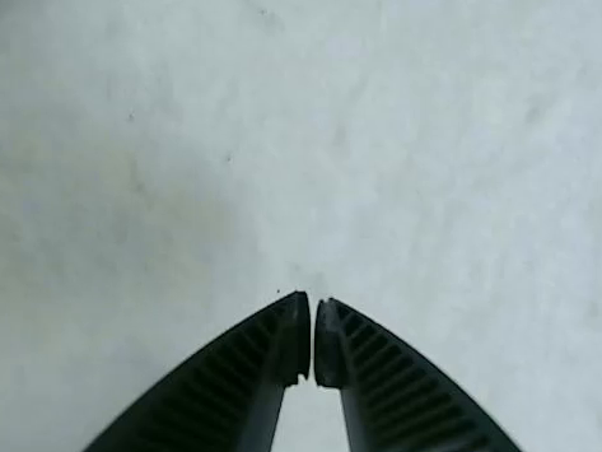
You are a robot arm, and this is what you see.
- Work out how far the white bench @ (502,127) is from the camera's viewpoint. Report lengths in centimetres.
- 19.0 centimetres.
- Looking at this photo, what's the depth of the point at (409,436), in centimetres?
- 8.9 centimetres.
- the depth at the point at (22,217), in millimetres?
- 174 millimetres.
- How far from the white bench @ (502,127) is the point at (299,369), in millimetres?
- 111 millimetres.
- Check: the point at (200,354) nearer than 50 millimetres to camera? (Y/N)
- N.
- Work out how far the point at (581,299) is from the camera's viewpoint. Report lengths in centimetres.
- 18.7 centimetres.
